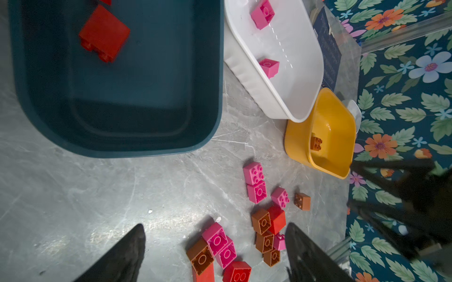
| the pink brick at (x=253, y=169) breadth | 3.6 cm |
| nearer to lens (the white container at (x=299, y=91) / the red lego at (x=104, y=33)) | the red lego |
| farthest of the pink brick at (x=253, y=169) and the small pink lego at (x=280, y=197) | the small pink lego |
